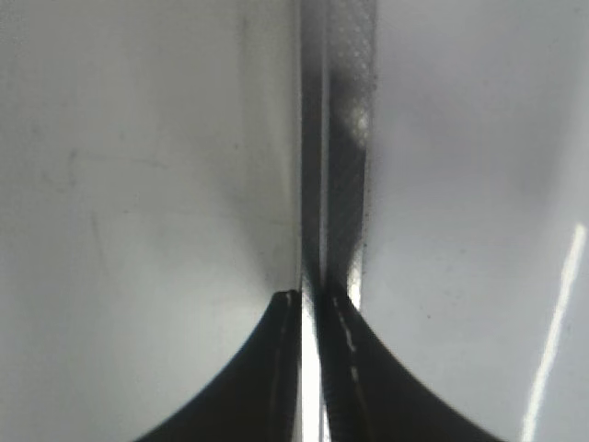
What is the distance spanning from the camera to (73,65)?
0.098 meters

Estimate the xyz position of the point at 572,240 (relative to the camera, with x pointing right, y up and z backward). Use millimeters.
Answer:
(73, -9, -119)

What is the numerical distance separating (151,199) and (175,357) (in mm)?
50

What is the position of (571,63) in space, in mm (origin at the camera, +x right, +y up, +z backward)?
(62, 32, -101)

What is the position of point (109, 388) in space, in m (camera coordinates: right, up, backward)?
(-0.055, -0.054, -0.135)

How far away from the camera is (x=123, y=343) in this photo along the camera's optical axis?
0.129 metres

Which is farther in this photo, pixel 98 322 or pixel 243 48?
pixel 98 322

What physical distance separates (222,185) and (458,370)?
88mm

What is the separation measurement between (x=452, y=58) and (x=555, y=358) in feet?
0.310

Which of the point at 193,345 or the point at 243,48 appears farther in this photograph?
the point at 193,345

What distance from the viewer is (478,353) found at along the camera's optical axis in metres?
0.132

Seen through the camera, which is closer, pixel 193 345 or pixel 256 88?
pixel 256 88

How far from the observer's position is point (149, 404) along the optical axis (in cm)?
13.7

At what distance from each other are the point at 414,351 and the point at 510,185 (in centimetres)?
5.4

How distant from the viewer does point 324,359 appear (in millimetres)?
105

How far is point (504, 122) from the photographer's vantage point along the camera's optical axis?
0.348ft

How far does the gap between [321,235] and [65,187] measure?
0.207 ft

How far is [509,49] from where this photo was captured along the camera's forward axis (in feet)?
0.324

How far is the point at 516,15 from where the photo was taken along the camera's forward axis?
0.096 meters

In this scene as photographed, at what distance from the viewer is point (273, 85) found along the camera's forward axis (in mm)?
100
